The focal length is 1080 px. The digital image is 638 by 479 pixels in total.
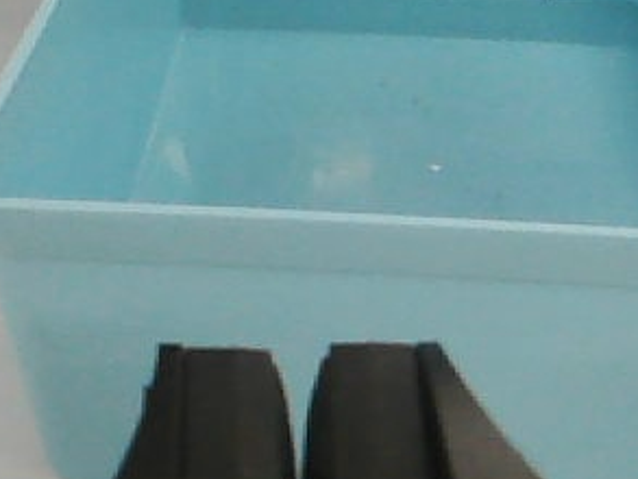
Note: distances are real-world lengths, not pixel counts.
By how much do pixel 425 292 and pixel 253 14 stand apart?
29.2 centimetres

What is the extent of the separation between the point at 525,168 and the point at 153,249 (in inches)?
8.62

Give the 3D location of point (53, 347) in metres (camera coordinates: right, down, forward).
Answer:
(-0.066, 0.026, 0.271)

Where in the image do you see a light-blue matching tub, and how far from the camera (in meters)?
(421,112), 0.454 meters

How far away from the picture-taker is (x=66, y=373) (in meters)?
0.278

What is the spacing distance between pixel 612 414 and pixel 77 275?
0.447 ft

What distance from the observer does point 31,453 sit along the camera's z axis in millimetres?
317

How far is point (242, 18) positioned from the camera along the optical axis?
0.507 m

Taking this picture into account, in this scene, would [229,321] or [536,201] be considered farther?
[536,201]

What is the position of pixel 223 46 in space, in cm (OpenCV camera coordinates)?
(-4.4, -8.8, 48.7)

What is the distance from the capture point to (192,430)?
3.74 inches

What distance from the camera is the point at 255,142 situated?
1.425ft

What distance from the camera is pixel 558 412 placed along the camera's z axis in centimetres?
27.8

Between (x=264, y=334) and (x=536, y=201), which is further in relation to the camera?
(x=536, y=201)

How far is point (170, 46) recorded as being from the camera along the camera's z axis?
0.475 meters

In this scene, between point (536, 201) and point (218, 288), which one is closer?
point (218, 288)

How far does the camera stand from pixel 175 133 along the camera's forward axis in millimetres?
437

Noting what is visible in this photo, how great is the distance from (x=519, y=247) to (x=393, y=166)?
7.52 inches
